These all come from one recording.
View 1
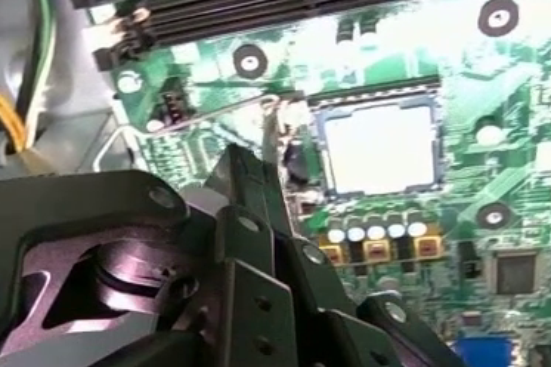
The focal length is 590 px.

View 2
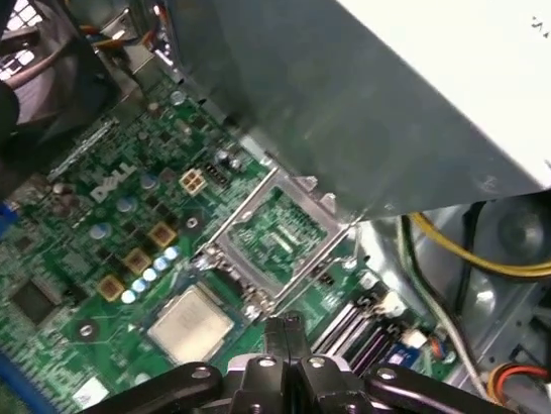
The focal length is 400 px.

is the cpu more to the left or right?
left
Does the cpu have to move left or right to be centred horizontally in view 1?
left
